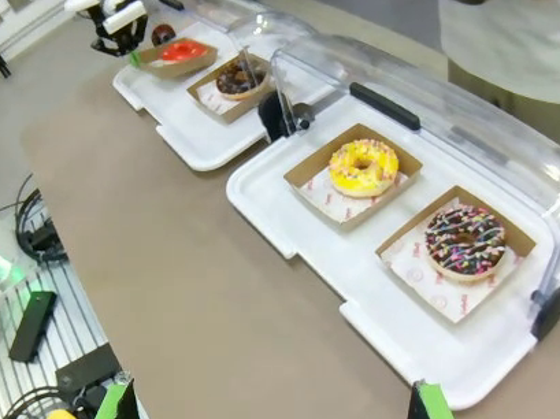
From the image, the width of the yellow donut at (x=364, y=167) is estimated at 91 millimetres.
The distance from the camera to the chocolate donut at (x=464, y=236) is 522 millimetres.
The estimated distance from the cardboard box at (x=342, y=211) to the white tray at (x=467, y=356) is 246 millimetres.
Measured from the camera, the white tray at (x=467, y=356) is 477 millimetres away.
